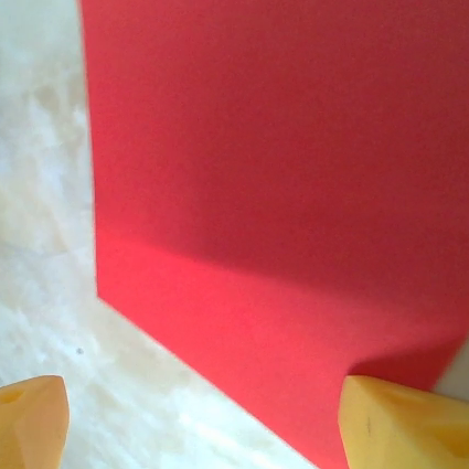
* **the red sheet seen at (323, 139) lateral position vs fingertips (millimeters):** right 20
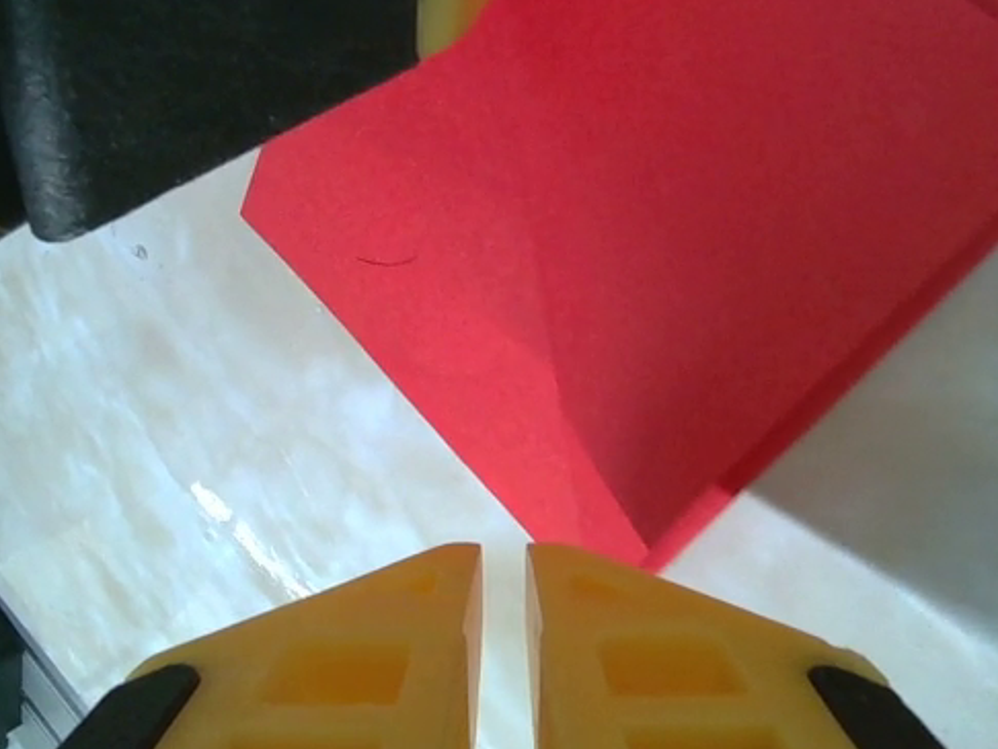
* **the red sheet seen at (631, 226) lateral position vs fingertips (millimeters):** right 16
